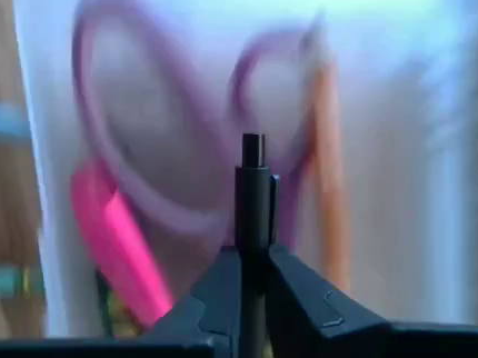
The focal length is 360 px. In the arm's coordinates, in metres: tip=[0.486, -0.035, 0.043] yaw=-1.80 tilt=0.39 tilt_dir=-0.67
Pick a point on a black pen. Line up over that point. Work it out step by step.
Black pen: at (254, 187)
Spot straight below the gripper: (221, 243)
Offset right in the image ≈ -0.001 m
Offset up in the image ≈ 0.022 m
Image right, in the arm's axes = (cos(yaw), sin(yaw)) = (cos(-1.80), sin(-1.80)) = (-0.227, -0.974)
Image up, in the arm's axes = (-sin(yaw), cos(yaw)) = (0.974, -0.227)
Move = offset right × image right + offset up × image up = -0.001 × (-0.227, -0.974) + 0.022 × (0.974, -0.227) = (0.022, -0.004) m
New position = tip + move = (0.486, -0.035) + (0.022, -0.004) = (0.508, -0.039) m
Distance to move = √(0.022² + (-0.004)²) = 0.022 m
Lined up to begin with (within 0.02 m)? 0.022 ≥ 0.02, so no
